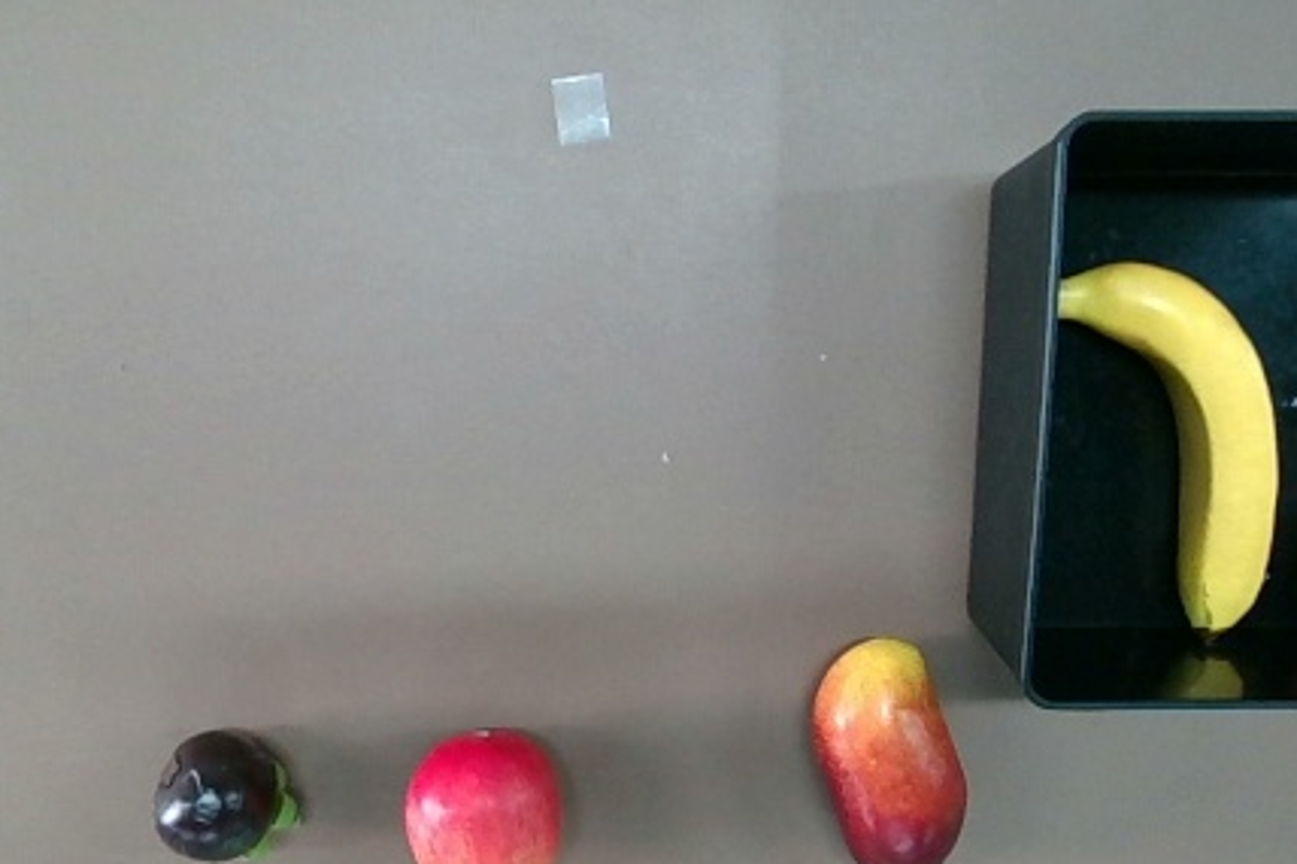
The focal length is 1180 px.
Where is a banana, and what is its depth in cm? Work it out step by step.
Location: (1146, 304)
Edge pixels: (1127, 263), (1263, 580)
Size in the image = √((1263 − 1127)² + (580 − 263)²) = 345 px
Actual size ≈ 16.3 cm
Depth = focal length × actual size / size in the image = 1180 × 16.3 / 345 = 55.8 cm
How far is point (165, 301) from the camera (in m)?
0.564
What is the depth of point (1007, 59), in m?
0.540
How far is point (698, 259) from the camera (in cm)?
55.7
